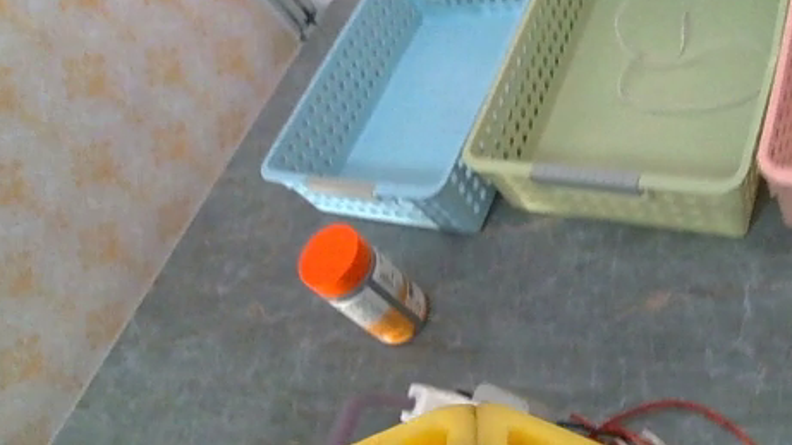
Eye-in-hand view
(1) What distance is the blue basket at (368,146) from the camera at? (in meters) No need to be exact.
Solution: 0.70
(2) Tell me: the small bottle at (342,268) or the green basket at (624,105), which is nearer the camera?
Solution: small bottle
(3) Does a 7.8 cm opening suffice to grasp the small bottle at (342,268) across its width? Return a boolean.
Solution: True
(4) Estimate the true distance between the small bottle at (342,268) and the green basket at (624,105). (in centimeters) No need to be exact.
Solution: 28
